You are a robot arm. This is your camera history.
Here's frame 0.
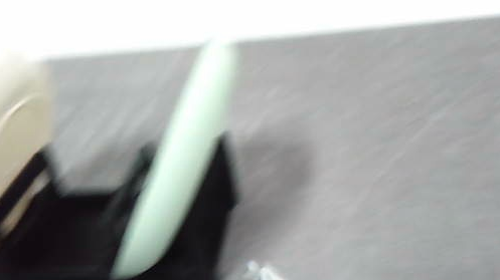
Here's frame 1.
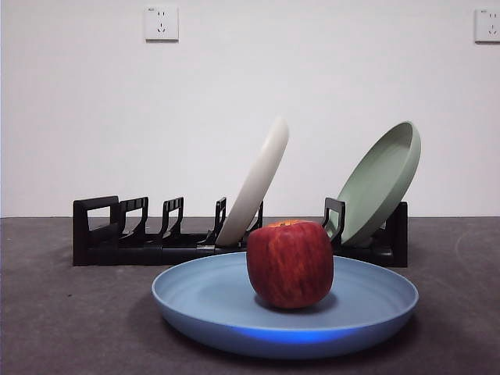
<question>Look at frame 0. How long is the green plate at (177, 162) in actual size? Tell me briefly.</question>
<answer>close to 17.5 cm</answer>
